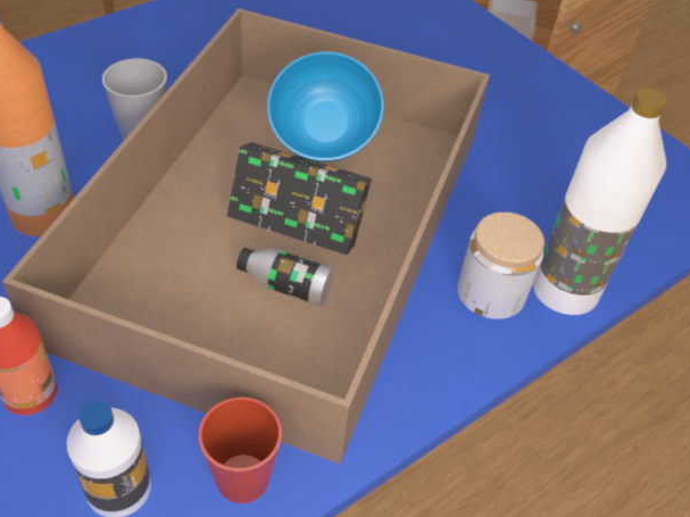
depth check: the point at (548, 436) beyond the jar at (500, 265)? (Y/N)

Y

How do the point at (537, 442) and the point at (52, 152) compare, which is closer to the camera?

the point at (52, 152)

Quick one: depth of the bottle at (288, 274)? A rough figure will do.

39 inches

Let me know the depth of the point at (26, 178). A rough figure will do.

39 inches

